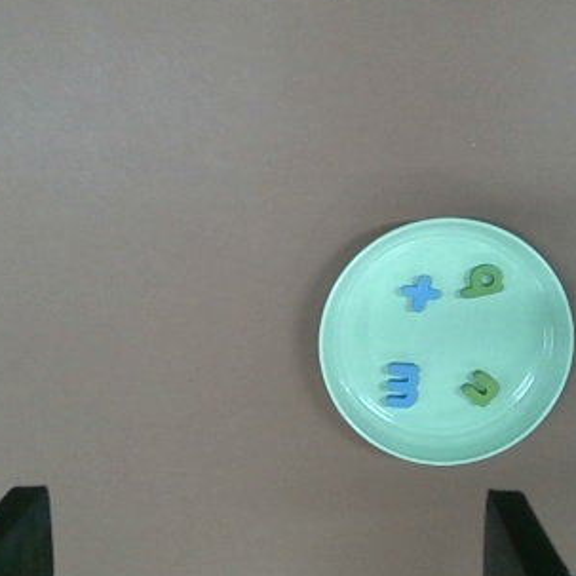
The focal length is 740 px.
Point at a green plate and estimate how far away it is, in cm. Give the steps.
Position in the image: (445, 322)
Edges: (320, 342), (573, 342)
Size in the image = 573 - 320 = 253 px
True size ≈ 20.0 cm
Depth = focal length × true size / size in the image = 740 × 20.0 / 253 = 58.5 cm
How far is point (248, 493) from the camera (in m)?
0.626
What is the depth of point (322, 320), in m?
0.578
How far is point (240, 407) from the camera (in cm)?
61.6
